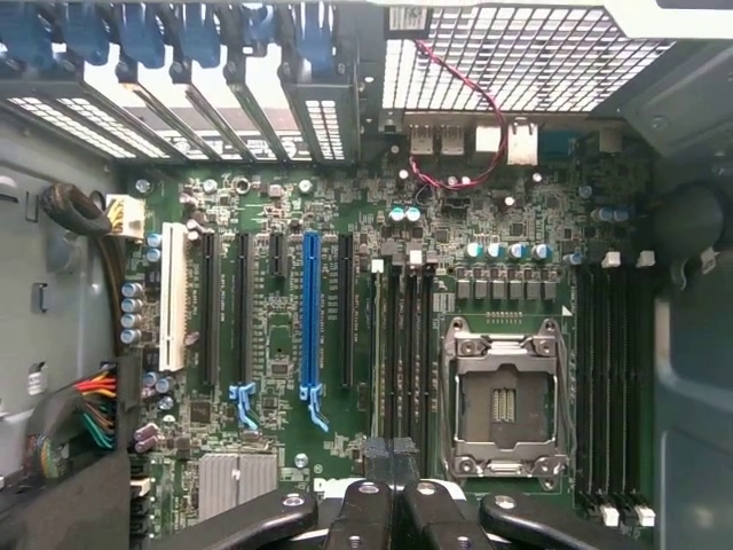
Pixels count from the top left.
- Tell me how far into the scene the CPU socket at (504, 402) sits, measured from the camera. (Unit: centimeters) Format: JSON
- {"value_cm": 27}
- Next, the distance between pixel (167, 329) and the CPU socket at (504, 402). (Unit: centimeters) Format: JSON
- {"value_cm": 20}
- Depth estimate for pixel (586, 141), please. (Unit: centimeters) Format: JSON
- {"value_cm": 27}
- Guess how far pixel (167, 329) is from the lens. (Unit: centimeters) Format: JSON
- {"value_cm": 26}
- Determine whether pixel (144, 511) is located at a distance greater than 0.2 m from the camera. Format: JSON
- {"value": true}
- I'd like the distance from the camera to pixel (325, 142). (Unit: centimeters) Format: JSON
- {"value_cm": 24}
